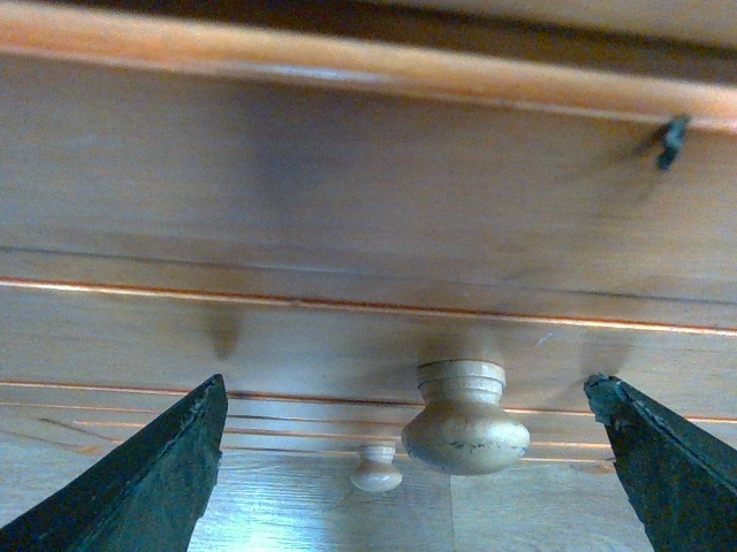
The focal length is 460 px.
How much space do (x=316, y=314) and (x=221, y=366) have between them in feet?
0.124

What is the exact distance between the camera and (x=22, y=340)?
0.087 metres

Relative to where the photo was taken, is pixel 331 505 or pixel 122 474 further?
pixel 331 505

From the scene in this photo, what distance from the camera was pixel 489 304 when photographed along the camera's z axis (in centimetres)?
6.7

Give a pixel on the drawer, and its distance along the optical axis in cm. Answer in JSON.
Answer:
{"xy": [288, 332], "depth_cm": 8.0}

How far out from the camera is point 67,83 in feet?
0.128

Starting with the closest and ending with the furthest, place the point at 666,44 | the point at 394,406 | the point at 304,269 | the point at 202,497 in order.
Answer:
the point at 666,44 → the point at 304,269 → the point at 202,497 → the point at 394,406

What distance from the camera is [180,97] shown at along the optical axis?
4.0 cm

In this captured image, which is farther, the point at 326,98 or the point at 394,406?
the point at 394,406

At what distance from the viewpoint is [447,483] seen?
1.305ft

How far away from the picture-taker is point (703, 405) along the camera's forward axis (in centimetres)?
11.7

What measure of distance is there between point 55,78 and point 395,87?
2.9cm

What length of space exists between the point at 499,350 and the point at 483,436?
0.63 inches

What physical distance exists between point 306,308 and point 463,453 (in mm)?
39

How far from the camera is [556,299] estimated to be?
66 millimetres

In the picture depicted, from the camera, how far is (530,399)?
0.384 feet

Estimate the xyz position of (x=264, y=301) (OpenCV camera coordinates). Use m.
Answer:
(-0.016, 0.003, 0.069)

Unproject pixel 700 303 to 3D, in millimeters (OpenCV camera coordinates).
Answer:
(49, 3, 67)
